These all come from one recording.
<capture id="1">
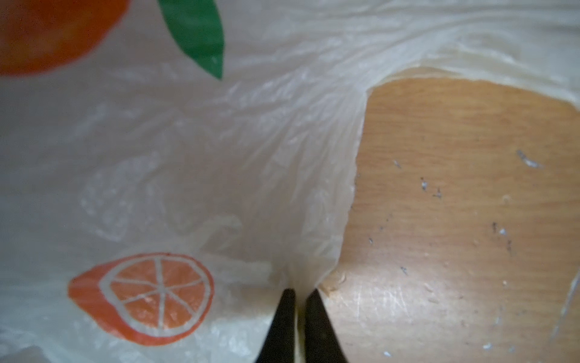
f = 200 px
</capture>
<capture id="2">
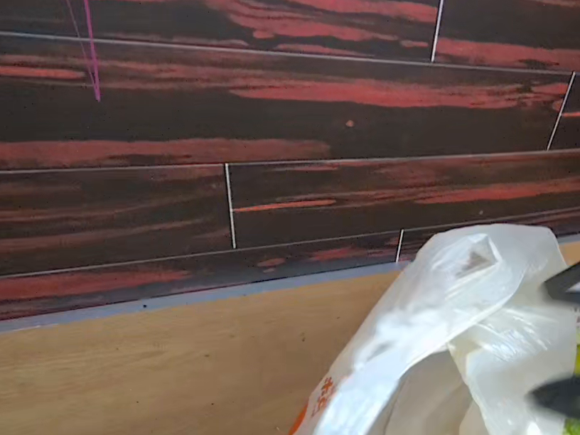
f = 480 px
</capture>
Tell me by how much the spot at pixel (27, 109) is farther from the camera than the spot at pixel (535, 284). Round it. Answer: 27 centimeters
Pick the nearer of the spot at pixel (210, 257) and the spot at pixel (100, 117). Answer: The spot at pixel (100, 117)
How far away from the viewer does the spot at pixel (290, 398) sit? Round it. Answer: 52 centimeters
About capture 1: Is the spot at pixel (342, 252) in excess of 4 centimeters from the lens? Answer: Yes
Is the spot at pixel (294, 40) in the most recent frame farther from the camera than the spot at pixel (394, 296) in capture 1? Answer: Yes
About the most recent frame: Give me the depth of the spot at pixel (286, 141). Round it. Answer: 59 centimeters
